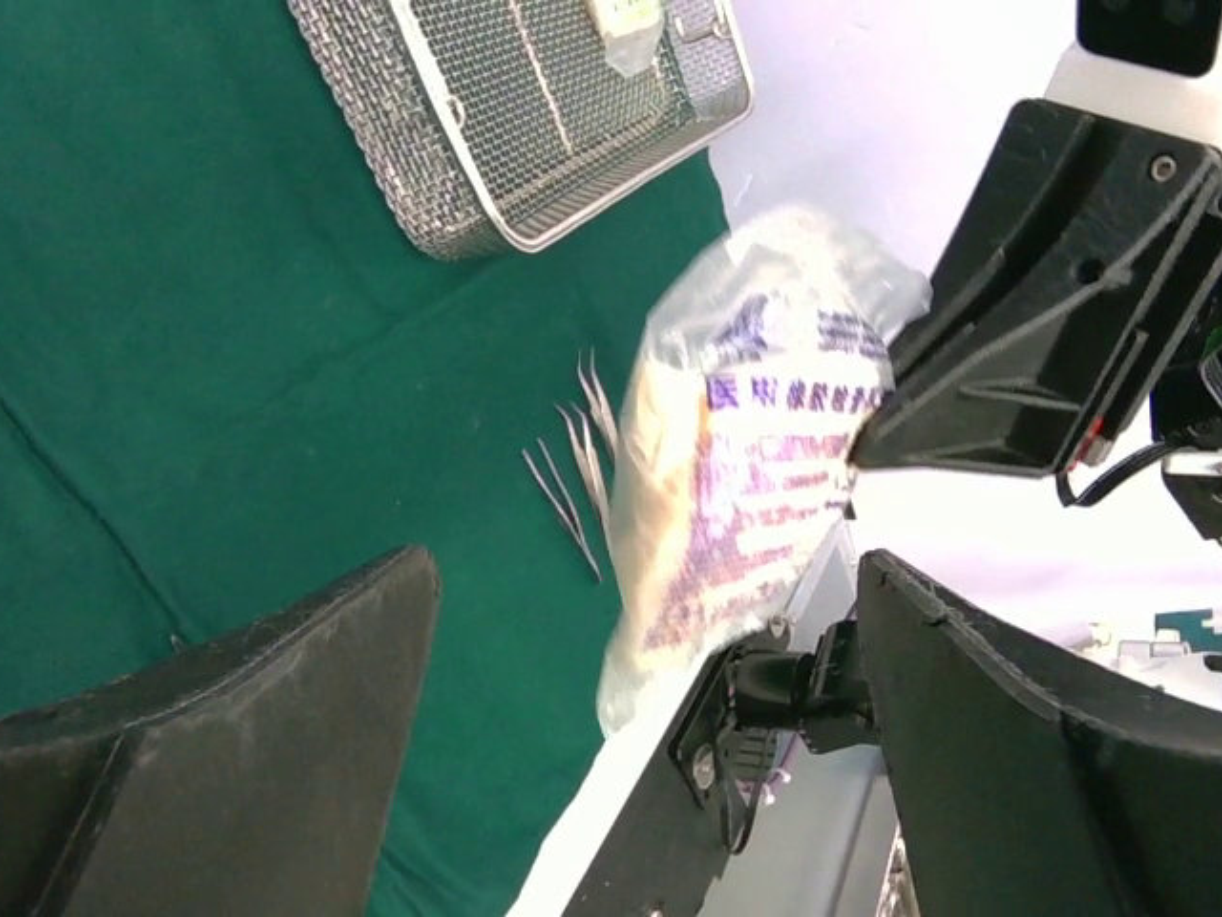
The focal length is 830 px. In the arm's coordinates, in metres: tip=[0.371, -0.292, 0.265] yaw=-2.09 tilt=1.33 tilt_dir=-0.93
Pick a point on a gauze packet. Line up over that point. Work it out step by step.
Gauze packet: pixel (762, 381)
Spot straight below the gripper: (46, 596)
Offset right in the picture ≈ 0.030 m
Offset up in the picture ≈ 0.040 m
Picture right, in the arm's axes = (cos(yaw), sin(yaw)) = (cos(-2.09), sin(-2.09)) = (-0.496, -0.868)
Picture up, in the arm's axes = (-sin(yaw), cos(yaw)) = (0.868, -0.496)
Move = offset right · picture right + offset up · picture up = 0.030 · (-0.496, -0.868) + 0.040 · (0.868, -0.496) = (0.020, -0.046) m
Goal = tip + move = (0.371, -0.292) + (0.020, -0.046) = (0.391, -0.338) m
Distance to move = √(0.020² + (-0.046)²) = 0.050 m
Lined up before moving (within 0.02 m)? 0.050 ≥ 0.02, so no
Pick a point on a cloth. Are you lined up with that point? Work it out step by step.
Cloth: pixel (207, 400)
Spot straight below the gripper: (46, 596)
Offset right in the picture ≈ 0.044 m
Offset up in the picture ≈ 0.080 m
Picture right, in the arm's axes = (cos(yaw), sin(yaw)) = (cos(-2.09), sin(-2.09)) = (-0.496, -0.868)
Picture up, in the arm's axes = (-sin(yaw), cos(yaw)) = (0.868, -0.496)
Move = offset right · picture right + offset up · picture up = 0.044 · (-0.496, -0.868) + 0.080 · (0.868, -0.496) = (0.048, -0.078) m
Goal = tip + move = (0.371, -0.292) + (0.048, -0.078) = (0.419, -0.370) m
Distance to move = √(0.048² + (-0.078)²) = 0.092 m
Lined up (within 0.02 m)? 0.092 ≥ 0.02, so no
